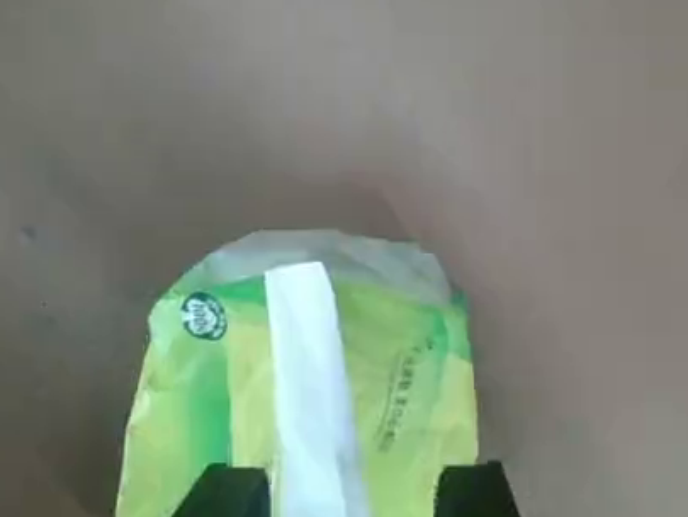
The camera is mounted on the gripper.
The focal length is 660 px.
the green pack at pixel (299, 436) distance from viewpoint ... 16 centimeters
the point at (5, 366) distance from viewpoint ... 24 centimeters
the point at (659, 220) distance from viewpoint ... 23 centimeters
the point at (53, 94) distance from viewpoint ... 23 centimeters
the point at (670, 240) distance from viewpoint ... 23 centimeters
the point at (262, 315) distance from viewpoint ... 19 centimeters
